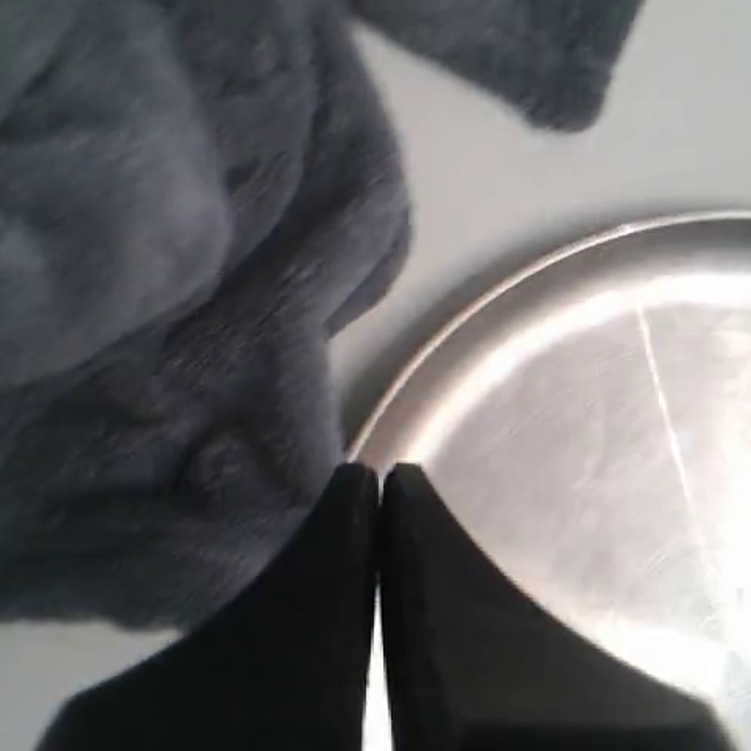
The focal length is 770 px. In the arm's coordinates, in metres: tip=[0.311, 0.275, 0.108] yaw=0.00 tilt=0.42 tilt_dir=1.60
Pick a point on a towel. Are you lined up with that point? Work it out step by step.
Towel: at (140, 202)
Going straight down, the gripper lands at: (372, 478)
Gap right in the image ≈ -0.050 m
Gap up in the image ≈ 0.064 m
Image right, in the arm's axes = (cos(yaw), sin(yaw)) = (cos(0.00), sin(0.00)) = (1.000, 0.000)
Image up, in the arm's axes = (-sin(yaw), cos(yaw)) = (0.000, 1.000)
Move = gap right × image right + gap up × image up = -0.050 × (1.000, 0.000) + 0.064 × (0.000, 1.000) = (-0.050, 0.064) m
Target = tip + move = (0.311, 0.275) + (-0.050, 0.064) = (0.261, 0.339) m
Length of the move = √((-0.050)² + 0.064²) = 0.081 m
Lined up (within 0.02 m)? 0.081 ≥ 0.02, so no
